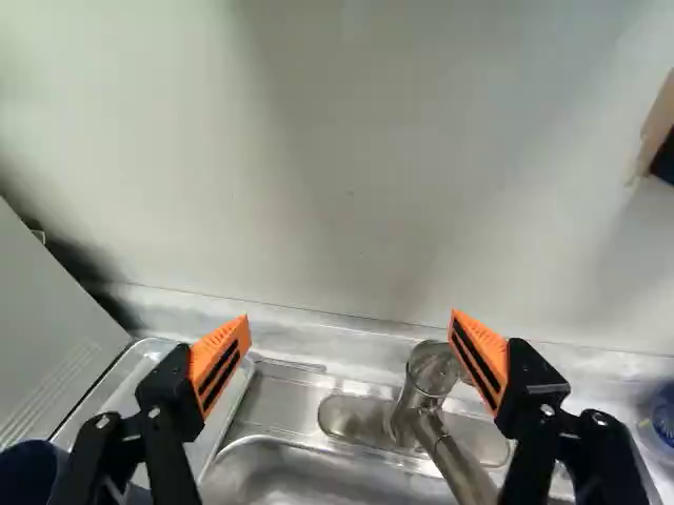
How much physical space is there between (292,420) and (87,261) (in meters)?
0.442

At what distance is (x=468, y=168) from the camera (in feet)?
0.730

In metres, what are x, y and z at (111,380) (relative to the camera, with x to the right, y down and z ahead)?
(-0.379, 0.191, 0.400)

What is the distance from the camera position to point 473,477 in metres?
0.172

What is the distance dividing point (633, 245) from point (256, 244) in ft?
1.344

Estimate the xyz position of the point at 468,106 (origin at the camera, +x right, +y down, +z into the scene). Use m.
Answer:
(0.095, -0.121, 0.193)

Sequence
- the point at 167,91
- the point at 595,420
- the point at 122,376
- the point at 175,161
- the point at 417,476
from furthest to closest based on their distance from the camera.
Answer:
the point at 122,376
the point at 417,476
the point at 175,161
the point at 167,91
the point at 595,420

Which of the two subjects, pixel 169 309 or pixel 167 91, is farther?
pixel 169 309

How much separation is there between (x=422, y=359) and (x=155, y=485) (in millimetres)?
209

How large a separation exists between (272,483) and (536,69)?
0.529 metres

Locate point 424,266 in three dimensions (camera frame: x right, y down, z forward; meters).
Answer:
(0.095, 0.005, 0.303)

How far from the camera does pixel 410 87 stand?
7.58 inches

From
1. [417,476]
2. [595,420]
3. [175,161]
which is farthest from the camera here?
[417,476]

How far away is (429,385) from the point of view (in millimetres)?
241

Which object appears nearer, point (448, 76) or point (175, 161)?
point (448, 76)

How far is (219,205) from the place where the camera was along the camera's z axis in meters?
0.299

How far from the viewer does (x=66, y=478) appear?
0.260 ft

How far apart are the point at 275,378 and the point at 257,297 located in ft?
0.455

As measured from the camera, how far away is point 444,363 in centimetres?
22.5

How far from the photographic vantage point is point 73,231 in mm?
385

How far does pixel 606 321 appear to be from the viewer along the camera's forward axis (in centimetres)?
30.7

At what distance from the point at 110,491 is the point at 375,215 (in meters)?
0.255
